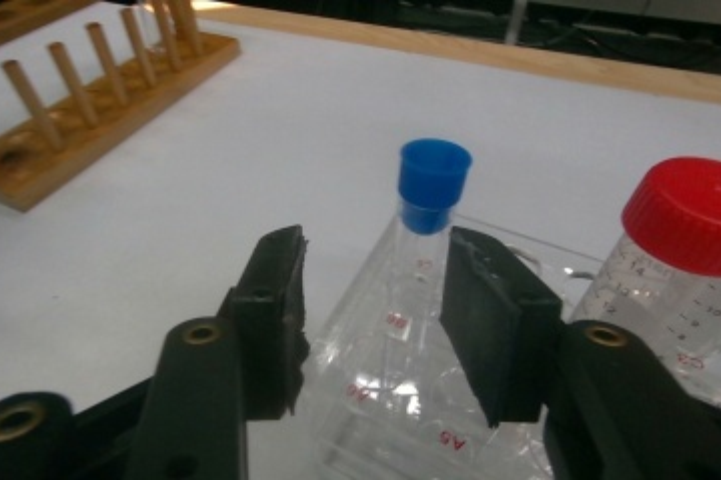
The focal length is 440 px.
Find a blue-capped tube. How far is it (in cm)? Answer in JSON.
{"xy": [433, 175], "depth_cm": 9.8}
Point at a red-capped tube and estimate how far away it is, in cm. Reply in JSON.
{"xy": [699, 215], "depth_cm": 7.0}
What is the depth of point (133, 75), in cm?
35.7
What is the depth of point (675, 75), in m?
0.389
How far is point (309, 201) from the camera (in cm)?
26.6
